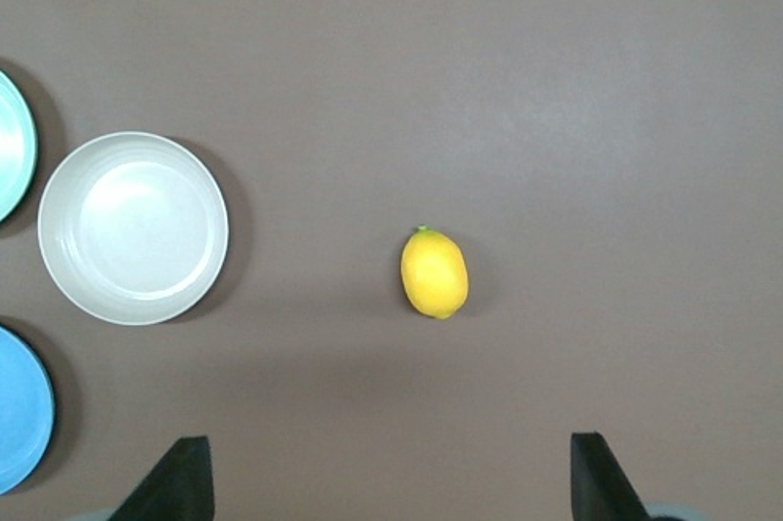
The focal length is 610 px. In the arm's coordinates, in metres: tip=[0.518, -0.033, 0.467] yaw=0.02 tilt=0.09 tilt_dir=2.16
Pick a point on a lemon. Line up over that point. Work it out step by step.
Lemon: at (434, 273)
Where the gripper would land: (439, 267)
Gap right in the picture ~ -0.005 m
Gap up in the picture ~ -0.006 m
Picture right, in the arm's axes = (cos(yaw), sin(yaw)) = (cos(0.02), sin(0.02)) = (1.000, 0.020)
Picture up, in the arm's axes = (-sin(yaw), cos(yaw)) = (-0.020, 1.000)
Move = gap right * picture right + gap up * picture up = -0.005 * (1.000, 0.020) + (-0.006) * (-0.020, 1.000) = (-0.005, -0.006) m
Target = tip + move = (0.518, -0.033) + (-0.005, -0.006) = (0.513, -0.039) m
Distance to move = sqrt((-0.005)**2 + (-0.006)**2) = 0.008 m
Already lined up (within 0.02 m)? 0.008 < 0.02, so yes
